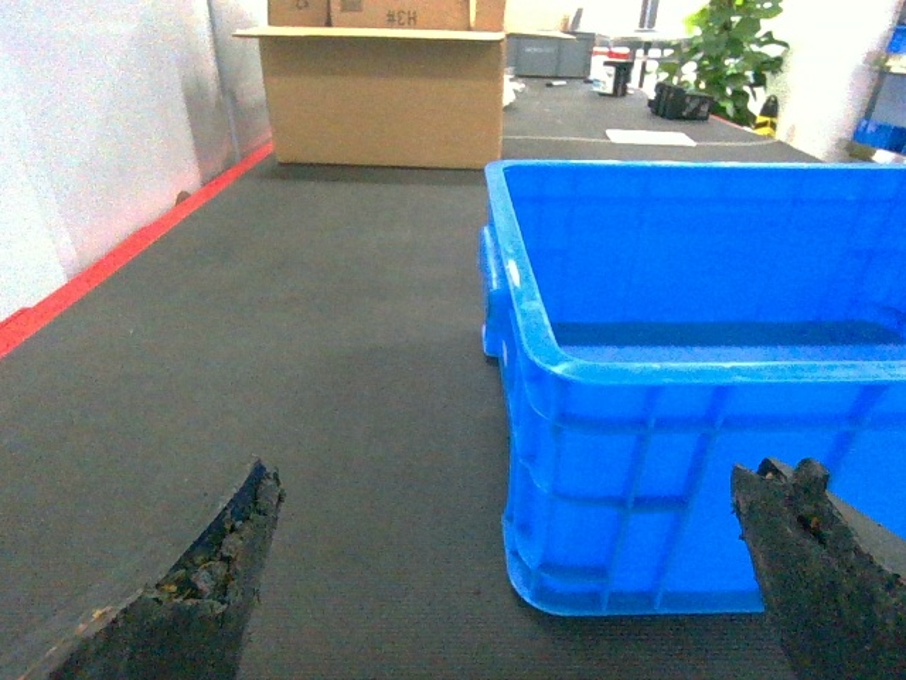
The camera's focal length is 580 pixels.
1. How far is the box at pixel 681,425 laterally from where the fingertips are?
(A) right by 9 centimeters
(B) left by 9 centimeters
(A) right by 9 centimeters
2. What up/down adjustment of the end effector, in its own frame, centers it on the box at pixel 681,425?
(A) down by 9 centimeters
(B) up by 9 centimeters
(A) down by 9 centimeters
